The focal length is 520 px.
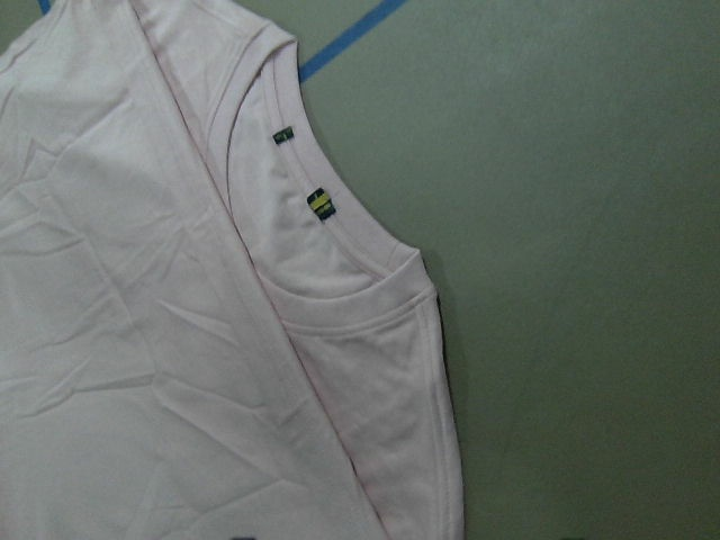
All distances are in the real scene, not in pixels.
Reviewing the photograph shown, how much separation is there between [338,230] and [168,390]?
0.147 m

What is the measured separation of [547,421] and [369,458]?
0.293ft

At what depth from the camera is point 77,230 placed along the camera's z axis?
365 mm

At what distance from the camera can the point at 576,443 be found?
229 mm

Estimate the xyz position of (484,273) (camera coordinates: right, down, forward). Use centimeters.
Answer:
(5.9, 0.3, 25.2)

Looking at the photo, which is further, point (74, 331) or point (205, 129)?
point (74, 331)

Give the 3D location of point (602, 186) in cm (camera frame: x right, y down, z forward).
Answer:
(10.9, -3.7, 23.5)

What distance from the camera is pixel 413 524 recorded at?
0.252 metres

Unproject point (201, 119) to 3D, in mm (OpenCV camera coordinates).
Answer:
(-102, -95, 331)

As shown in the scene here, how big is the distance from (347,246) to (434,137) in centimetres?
7.3

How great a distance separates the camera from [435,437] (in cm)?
25.2

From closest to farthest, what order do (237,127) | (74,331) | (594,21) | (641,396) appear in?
(641,396), (594,21), (237,127), (74,331)

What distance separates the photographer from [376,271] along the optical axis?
0.894ft

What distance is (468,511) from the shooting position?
0.244 meters

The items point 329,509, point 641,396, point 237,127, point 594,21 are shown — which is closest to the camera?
point 641,396

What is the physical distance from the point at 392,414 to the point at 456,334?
52mm

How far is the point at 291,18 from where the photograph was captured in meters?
0.312

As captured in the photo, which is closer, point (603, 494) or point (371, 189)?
point (603, 494)

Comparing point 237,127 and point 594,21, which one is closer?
point 594,21

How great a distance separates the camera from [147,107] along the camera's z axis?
35.0 cm

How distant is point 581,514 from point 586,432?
3.5 centimetres

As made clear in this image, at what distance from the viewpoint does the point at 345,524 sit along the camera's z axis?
0.264 metres

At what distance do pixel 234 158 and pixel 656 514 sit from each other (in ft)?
0.923
